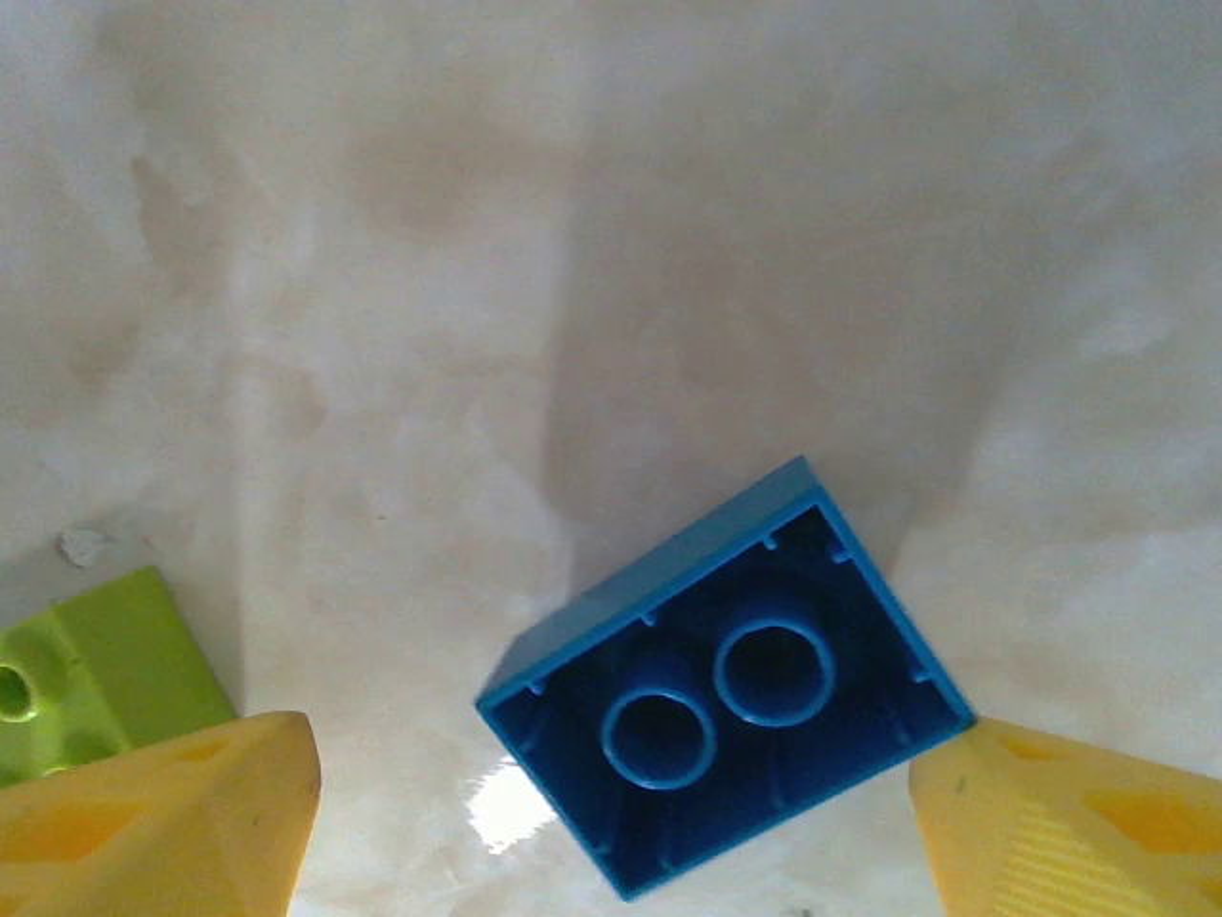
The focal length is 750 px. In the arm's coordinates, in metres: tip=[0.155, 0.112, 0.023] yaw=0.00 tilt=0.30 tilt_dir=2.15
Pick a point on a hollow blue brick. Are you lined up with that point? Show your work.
Hollow blue brick: pixel (745, 673)
Going straight down, the gripper lands at: (616, 750)
Gap right in the image ~ 0.016 m
Gap up in the image ~ 0.011 m
Image right, in the arm's axes = (cos(yaw), sin(yaw)) = (cos(0.00), sin(0.00)) = (1.000, 0.000)
Image up, in the arm's axes = (-sin(yaw), cos(yaw)) = (0.000, 1.000)
Move = gap right * image right + gap up * image up = 0.016 * (1.000, 0.000) + 0.011 * (0.000, 1.000) = (0.016, 0.011) m
Target = tip + move = (0.155, 0.112) + (0.016, 0.011) = (0.171, 0.123) m
Distance to move = sqrt(0.016**2 + 0.011**2) = 0.019 m
Lined up (within 0.02 m)? 0.019 < 0.02, so yes
